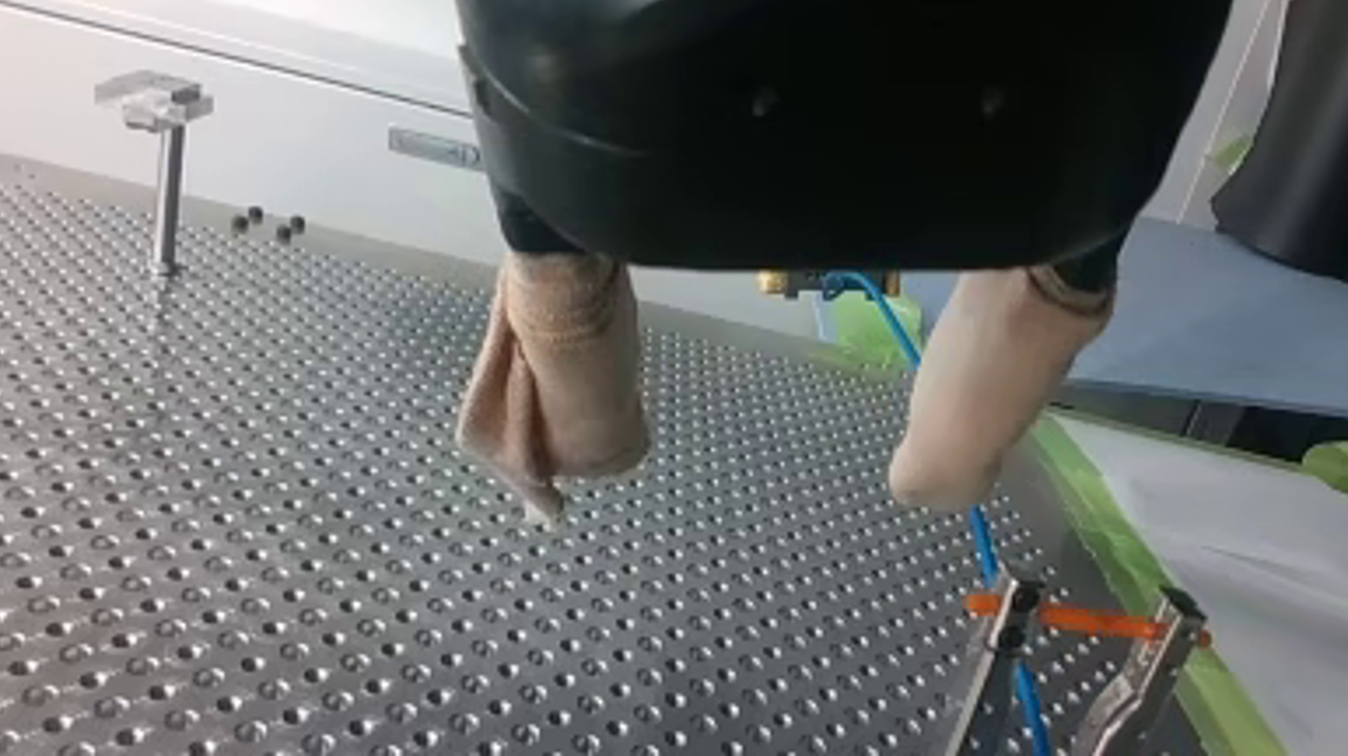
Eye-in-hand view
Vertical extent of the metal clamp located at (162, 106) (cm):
11
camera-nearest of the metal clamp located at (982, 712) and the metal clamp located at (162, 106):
metal clamp located at (982, 712)
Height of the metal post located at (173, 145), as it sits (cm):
8
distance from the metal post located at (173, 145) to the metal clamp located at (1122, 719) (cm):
59
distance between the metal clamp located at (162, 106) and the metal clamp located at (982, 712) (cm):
54
